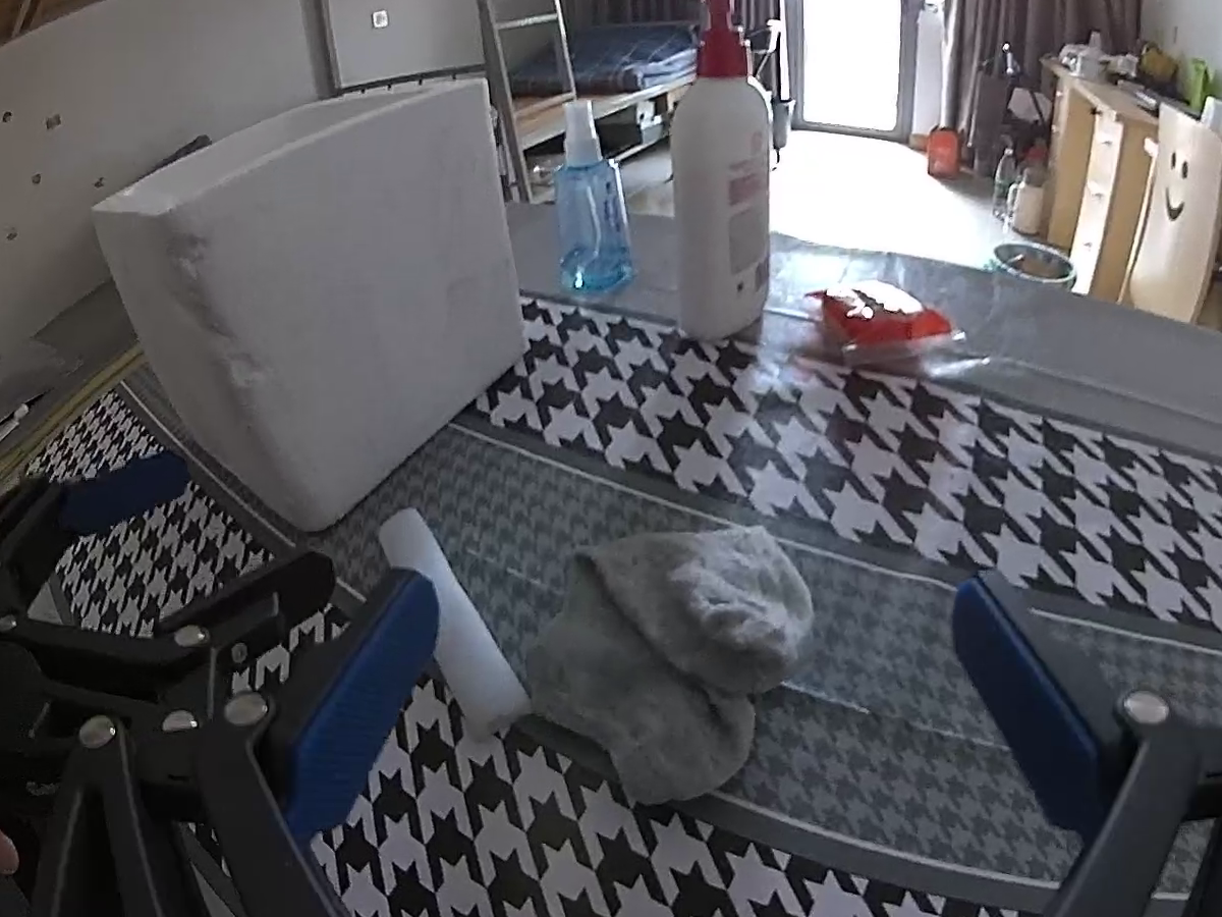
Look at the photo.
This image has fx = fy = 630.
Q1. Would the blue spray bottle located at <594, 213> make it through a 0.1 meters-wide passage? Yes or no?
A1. yes

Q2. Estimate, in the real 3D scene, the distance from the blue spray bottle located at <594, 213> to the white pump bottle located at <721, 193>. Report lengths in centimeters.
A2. 12

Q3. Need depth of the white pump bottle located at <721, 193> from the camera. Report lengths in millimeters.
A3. 308

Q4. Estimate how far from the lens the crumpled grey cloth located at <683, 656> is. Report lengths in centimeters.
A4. 18

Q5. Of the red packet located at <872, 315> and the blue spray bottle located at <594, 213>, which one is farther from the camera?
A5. blue spray bottle

